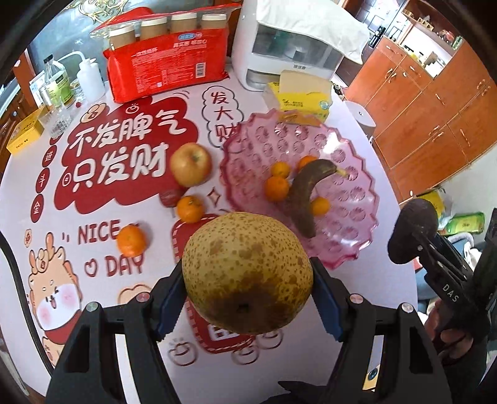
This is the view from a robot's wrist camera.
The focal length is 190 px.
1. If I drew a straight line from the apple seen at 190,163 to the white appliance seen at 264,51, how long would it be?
About 30.0 cm.
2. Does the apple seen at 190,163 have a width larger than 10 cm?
No.
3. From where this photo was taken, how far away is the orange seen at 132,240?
The orange seen at 132,240 sits about 22.1 cm away.
